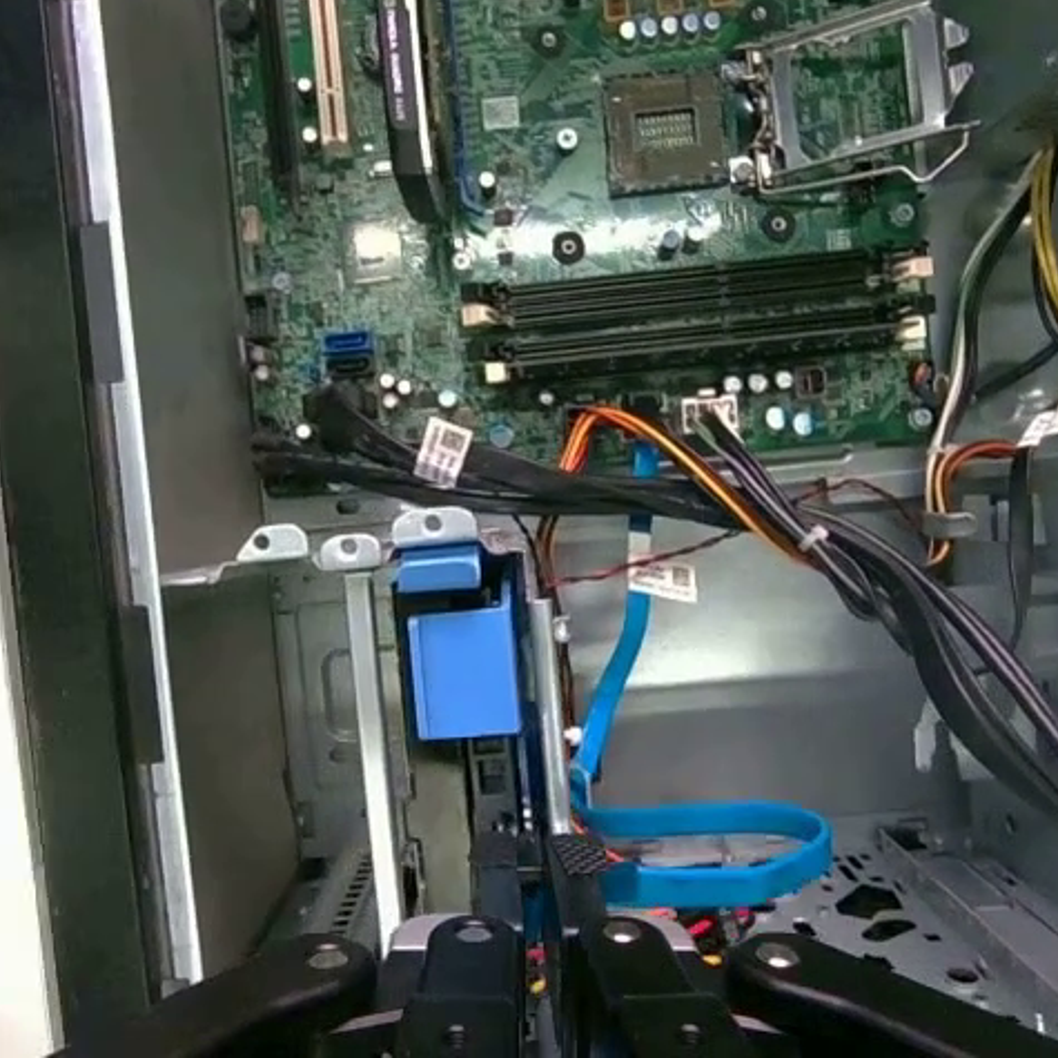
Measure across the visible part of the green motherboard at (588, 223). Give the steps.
Physical size: about 24.5 cm
Opposite edges: (239, 223), (921, 223)
Apparent size = 921 - 239 = 682 px
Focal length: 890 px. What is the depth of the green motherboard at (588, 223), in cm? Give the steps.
Distance from the camera = focal length * physical size / apparent size = 890 * 24.5 / 682 = 32.0 cm
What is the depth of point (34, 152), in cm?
16.8
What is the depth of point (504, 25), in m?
0.319
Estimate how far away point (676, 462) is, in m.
0.272
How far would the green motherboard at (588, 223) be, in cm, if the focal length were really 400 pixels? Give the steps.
Distance from the camera = focal length * physical size / apparent size = 400 * 24.5 / 682 = 14.4 cm
